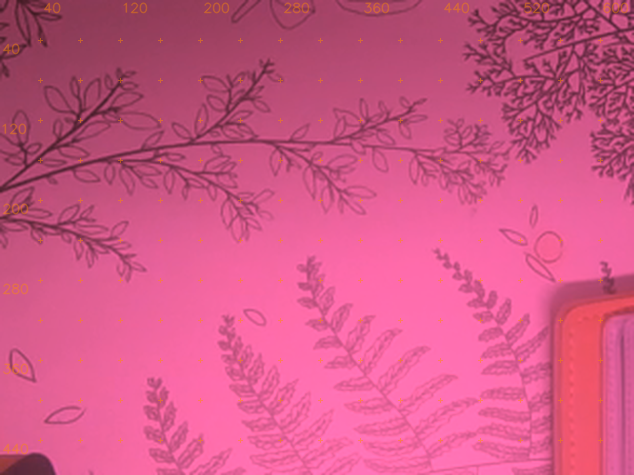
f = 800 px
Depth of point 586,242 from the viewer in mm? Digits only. 181
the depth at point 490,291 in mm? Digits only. 177
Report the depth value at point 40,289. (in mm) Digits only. 154
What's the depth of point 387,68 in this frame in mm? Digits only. 164
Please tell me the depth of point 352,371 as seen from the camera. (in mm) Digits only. 171
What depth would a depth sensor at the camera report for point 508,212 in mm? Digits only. 175
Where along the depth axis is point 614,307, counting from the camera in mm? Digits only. 180
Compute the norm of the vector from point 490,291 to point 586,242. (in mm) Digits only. 27
